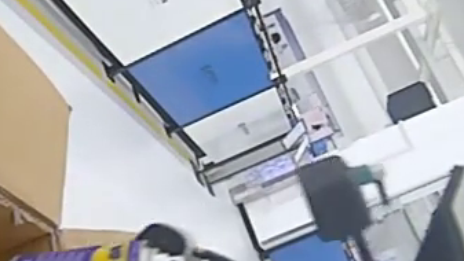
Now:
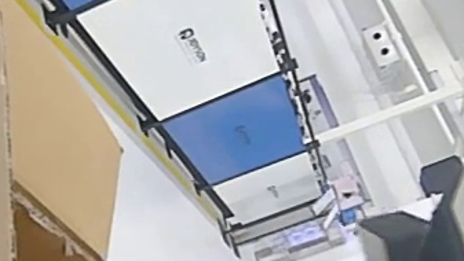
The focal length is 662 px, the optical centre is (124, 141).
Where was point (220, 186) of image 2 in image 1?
[191, 126]
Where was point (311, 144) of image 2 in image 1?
[279, 79]
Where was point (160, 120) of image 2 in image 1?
[126, 65]
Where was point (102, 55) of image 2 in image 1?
[61, 3]
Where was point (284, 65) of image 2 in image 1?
[247, 1]
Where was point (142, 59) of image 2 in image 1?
[102, 4]
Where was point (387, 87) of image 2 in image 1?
[352, 16]
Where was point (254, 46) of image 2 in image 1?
out of view
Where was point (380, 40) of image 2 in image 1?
out of view
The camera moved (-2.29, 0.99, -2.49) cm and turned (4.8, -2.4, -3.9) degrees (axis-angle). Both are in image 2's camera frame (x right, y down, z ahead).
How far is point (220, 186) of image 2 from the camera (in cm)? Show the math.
Same point in image 1: (191, 126)
Lens distortion: small
With the camera's turn undone = (191, 126) rotated by (-4.8, 2.4, 3.9) degrees = (218, 187)
Disparity in x = 218 - 220 = -2 px, too small to triangulate
Depth by eye ≈ 519.6 cm
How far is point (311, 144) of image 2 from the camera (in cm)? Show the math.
Same point in image 1: (279, 79)
Lens distortion: small
With the camera's turn undone = (279, 79) rotated by (-4.8, 2.4, 3.9) degrees = (310, 146)
Disparity in y = 146 - 144 = 2 px, too small to triangulate
Depth by eye ≈ 491.9 cm
